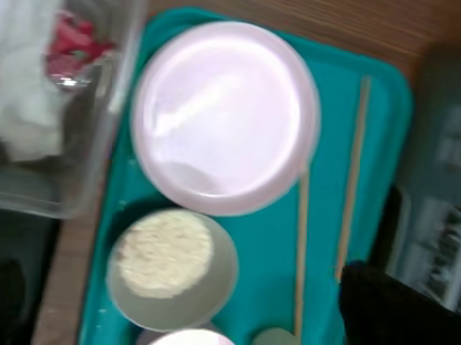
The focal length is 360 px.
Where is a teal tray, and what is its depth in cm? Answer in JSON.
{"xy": [257, 310], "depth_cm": 40.8}
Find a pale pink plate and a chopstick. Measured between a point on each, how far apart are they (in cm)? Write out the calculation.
Pale pink plate: at (225, 117), depth ≈ 36.1 cm
Chopstick: at (356, 153), depth ≈ 40.2 cm
Gap in the image plane ≈ 15.6 cm
Depth gap = 40.2 - 36.1 = 4.1 cm
Total distance = √(gap in the image plane² + depth gap²) = √(15.6² + 4.1²) = 16.1 cm
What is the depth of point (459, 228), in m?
0.34
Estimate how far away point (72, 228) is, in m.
0.35
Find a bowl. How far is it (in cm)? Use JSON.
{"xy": [178, 312], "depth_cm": 36.1}
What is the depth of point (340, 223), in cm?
41.4
